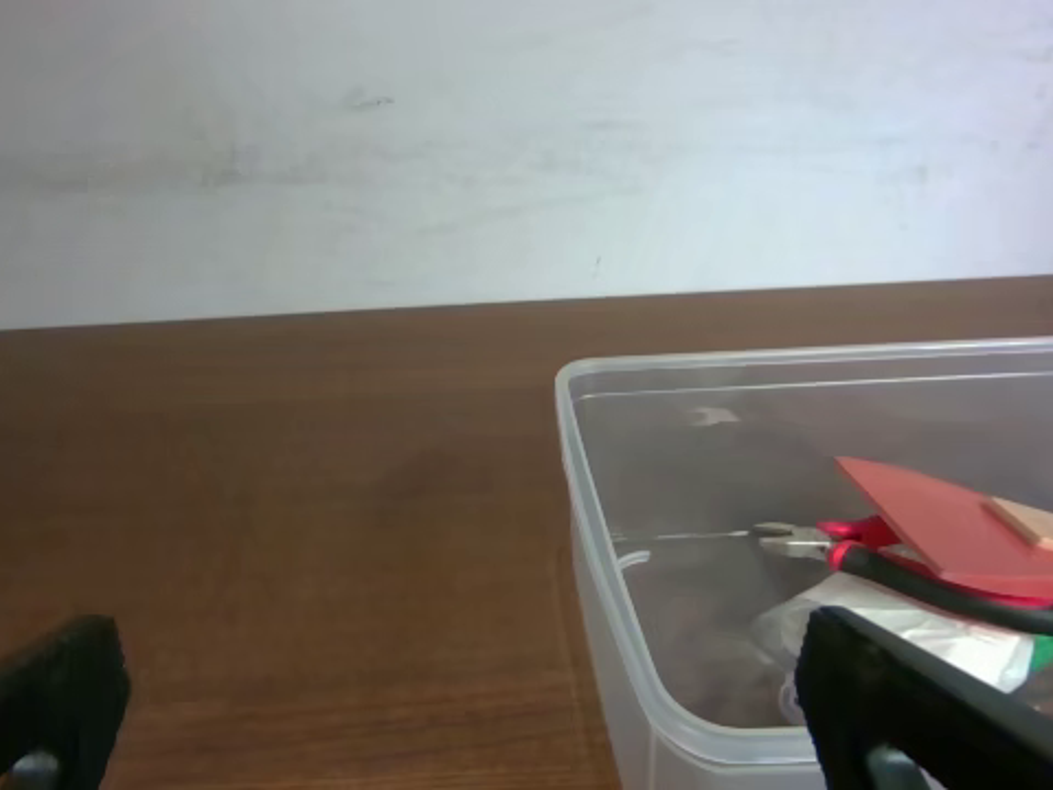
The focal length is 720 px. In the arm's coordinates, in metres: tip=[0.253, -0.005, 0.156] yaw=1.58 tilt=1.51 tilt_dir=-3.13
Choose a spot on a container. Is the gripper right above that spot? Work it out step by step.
Container: at (602, 576)
Going straight down, the gripper lands: below the picture
Error right in the picture: about 0.037 m
Error up in the picture: about 0.087 m
Picture right, in the arm's axes = (cos(yaw), sin(yaw)) = (cos(1.58), sin(1.58)) = (-0.009, 1.000)
Picture up, in the arm's axes = (-sin(yaw), cos(yaw)) = (-1.000, -0.009)
Move = error right * picture right + error up * picture up = 0.037 * (-0.009, 1.000) + 0.087 * (-1.000, -0.009) = (-0.087, 0.036) m
Target = tip + move = (0.253, -0.005) + (-0.087, 0.036) = (0.166, 0.031) m
Distance to move = sqrt((-0.087)^2 + 0.036^2) = 0.094 m
Lined up (within 0.02 m)? 0.094 >= 0.02, so no
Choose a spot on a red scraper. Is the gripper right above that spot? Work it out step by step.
Red scraper: at (948, 538)
Going straight down, the gripper lands: below the picture
Error right in the picture: about 0.180 m
Error up in the picture: about 0.143 m
Picture right, in the arm's axes = (cos(yaw), sin(yaw)) = (cos(1.58), sin(1.58)) = (-0.009, 1.000)
Picture up, in the arm's axes = (-sin(yaw), cos(yaw)) = (-1.000, -0.009)
Move = error right * picture right + error up * picture up = 0.180 * (-0.009, 1.000) + 0.143 * (-1.000, -0.009) = (-0.145, 0.179) m
Target = tip + move = (0.253, -0.005) + (-0.145, 0.179) = (0.108, 0.174) m
Distance to move = sqrt((-0.145)^2 + 0.179^2) = 0.230 m
Lined up (within 0.02 m)? 0.230 >= 0.02, so no
